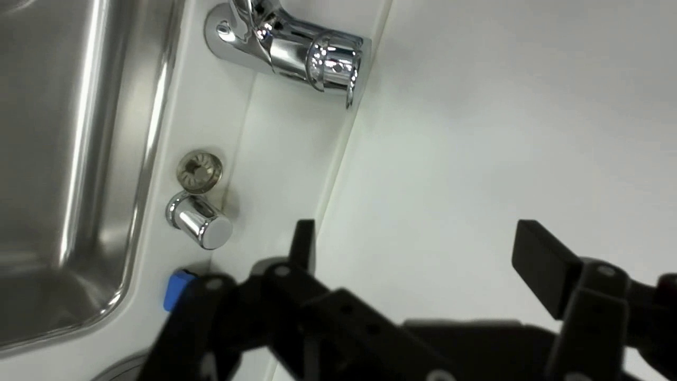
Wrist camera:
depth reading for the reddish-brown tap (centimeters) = Not in view.
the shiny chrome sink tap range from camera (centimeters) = 33.2
